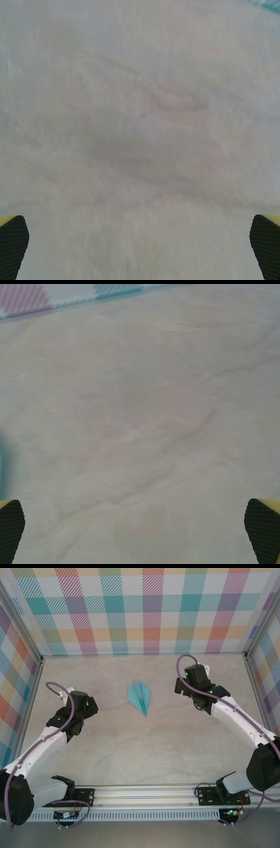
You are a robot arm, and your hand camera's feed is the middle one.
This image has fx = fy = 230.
Please report the distance between the lens and the spot at pixel (12, 442).
12 in.

The spot at pixel (175, 320) closer than 10 in to the lens?
No.

Estimate the true distance between the spot at pixel (78, 371) and the spot at pixel (12, 442).
6 in.

